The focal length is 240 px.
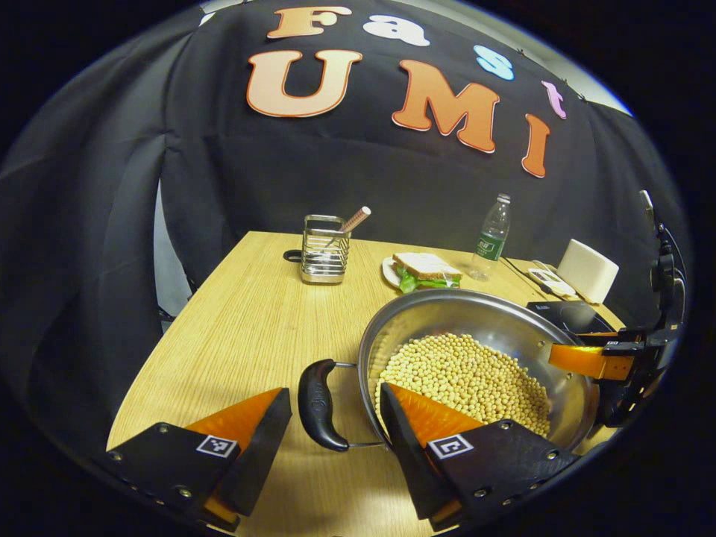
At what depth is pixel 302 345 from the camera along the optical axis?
255 millimetres

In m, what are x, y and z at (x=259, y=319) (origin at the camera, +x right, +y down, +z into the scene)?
(-0.125, 0.074, 0.278)

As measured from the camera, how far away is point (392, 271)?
0.464 metres

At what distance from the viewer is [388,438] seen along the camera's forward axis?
0.099 metres

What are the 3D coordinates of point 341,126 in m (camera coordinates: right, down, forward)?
(-0.031, -0.439, 0.541)

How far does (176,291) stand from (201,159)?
539mm

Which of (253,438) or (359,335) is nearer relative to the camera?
(253,438)

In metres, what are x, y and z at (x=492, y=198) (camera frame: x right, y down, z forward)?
(0.472, -0.271, 0.699)

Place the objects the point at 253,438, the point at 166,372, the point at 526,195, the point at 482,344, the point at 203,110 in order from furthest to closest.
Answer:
the point at 526,195, the point at 203,110, the point at 482,344, the point at 166,372, the point at 253,438

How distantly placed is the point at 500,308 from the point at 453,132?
0.605m

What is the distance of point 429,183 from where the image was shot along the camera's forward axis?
661 mm

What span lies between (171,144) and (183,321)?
23.18 inches

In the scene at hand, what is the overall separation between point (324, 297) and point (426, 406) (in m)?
0.265

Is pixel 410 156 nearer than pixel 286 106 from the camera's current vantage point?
No

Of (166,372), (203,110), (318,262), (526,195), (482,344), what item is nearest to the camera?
(166,372)

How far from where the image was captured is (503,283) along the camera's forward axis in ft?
1.739

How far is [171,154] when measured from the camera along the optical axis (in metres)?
0.434

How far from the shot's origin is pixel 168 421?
11.3 cm

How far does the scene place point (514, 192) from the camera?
684 millimetres

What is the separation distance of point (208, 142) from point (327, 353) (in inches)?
28.25

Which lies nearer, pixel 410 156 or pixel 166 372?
pixel 166 372

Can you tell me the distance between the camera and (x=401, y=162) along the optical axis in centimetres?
61.9

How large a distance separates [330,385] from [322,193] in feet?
1.917
